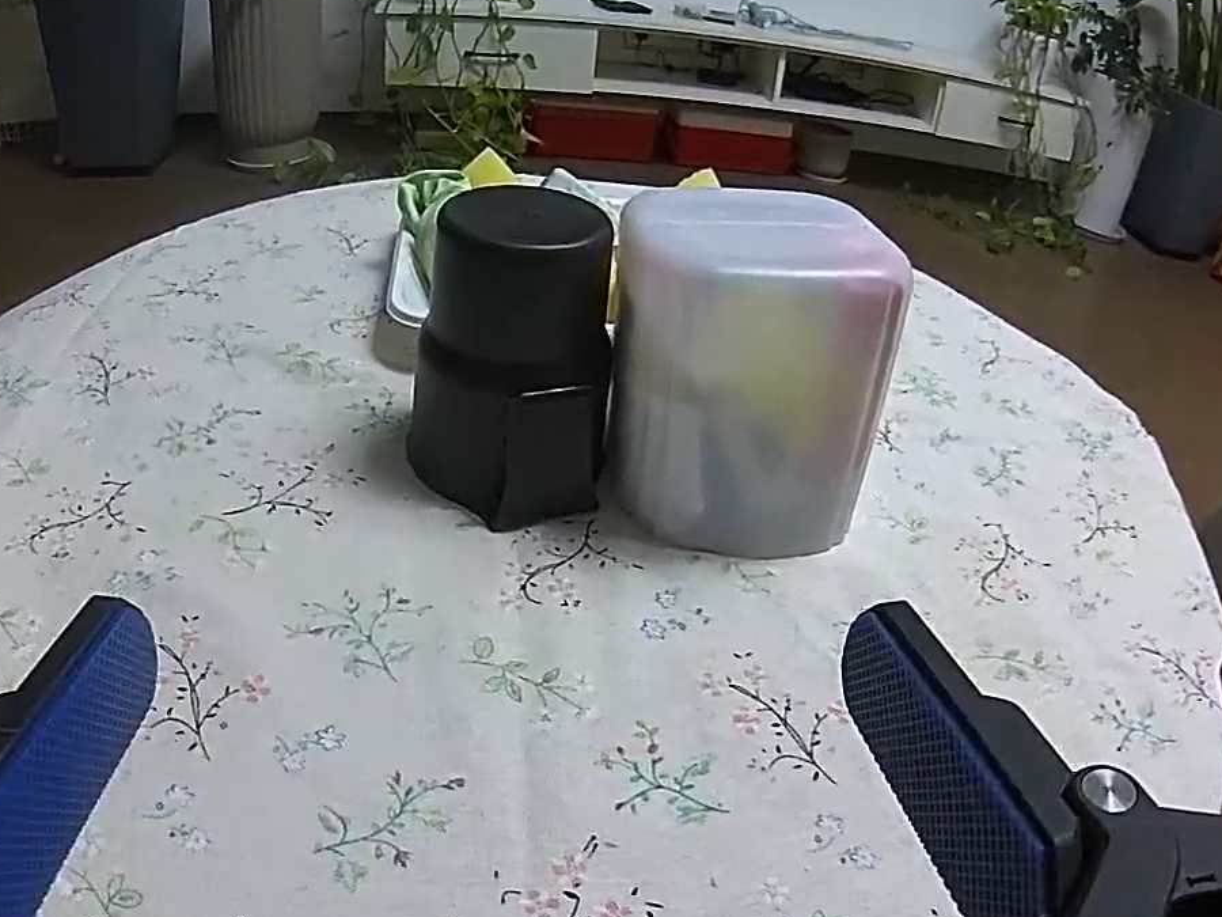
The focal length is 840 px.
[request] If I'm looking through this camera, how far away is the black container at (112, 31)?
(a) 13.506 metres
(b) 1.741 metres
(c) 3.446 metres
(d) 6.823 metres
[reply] b
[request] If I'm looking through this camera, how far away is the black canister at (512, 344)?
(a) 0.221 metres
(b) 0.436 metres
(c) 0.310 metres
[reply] c
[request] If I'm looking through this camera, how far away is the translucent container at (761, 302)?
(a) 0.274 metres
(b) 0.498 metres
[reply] a
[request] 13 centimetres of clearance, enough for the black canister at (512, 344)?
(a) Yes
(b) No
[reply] a
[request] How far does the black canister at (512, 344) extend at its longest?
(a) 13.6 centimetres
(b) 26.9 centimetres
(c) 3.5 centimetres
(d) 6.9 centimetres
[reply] a
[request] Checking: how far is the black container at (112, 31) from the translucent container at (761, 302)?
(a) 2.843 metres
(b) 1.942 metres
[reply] b
